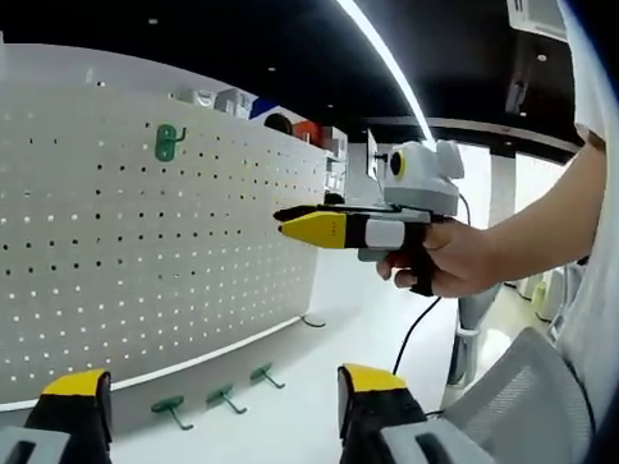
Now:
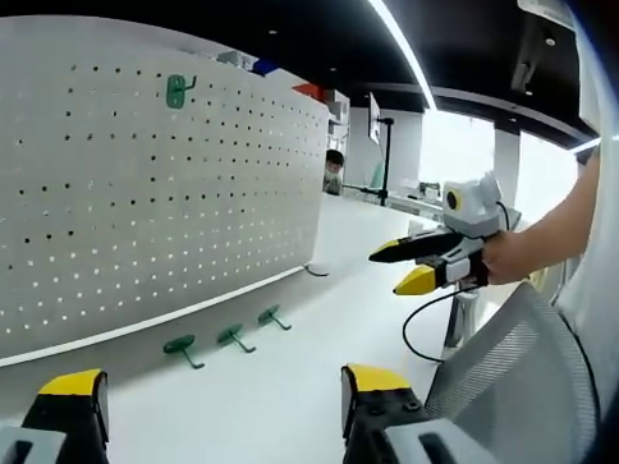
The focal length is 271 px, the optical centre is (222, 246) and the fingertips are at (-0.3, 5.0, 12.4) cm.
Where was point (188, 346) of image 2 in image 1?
[176, 406]
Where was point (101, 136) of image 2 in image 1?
[89, 189]
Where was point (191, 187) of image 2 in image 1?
[180, 242]
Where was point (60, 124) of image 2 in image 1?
[51, 176]
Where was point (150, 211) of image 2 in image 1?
[138, 269]
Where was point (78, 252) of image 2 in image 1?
[64, 310]
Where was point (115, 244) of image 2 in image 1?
[102, 303]
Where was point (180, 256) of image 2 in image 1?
[171, 314]
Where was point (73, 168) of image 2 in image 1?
[61, 223]
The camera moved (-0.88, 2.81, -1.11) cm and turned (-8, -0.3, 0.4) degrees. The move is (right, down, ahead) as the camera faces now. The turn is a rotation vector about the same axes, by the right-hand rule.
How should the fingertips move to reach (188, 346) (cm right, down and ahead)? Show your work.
In image 1: (176, 406)
Lens distortion: too large to triangulate
Depth by eye ≈ 33.4 cm
Right of the camera ≈ -4.4 cm
Down from the camera ≈ 13.0 cm
Offset = (right, down, depth) - fingertips = (-4.4, 13.0, 33.4) - (-0.3, 5.0, 12.4) = (-4.1, 8.0, 21.0) cm
Between the fingers? no
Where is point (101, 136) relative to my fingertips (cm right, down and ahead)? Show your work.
In image 1: (89, 189)
Lens distortion: too large to triangulate
Depth by eye ≈ 25.4 cm
Right of the camera ≈ -13.0 cm
Down from the camera ≈ -11.8 cm
Offset = (right, down, depth) - fingertips = (-13.0, -11.8, 25.4) - (-0.3, 5.0, 12.4) = (-12.7, -16.8, 13.0) cm
Between the fingers? no
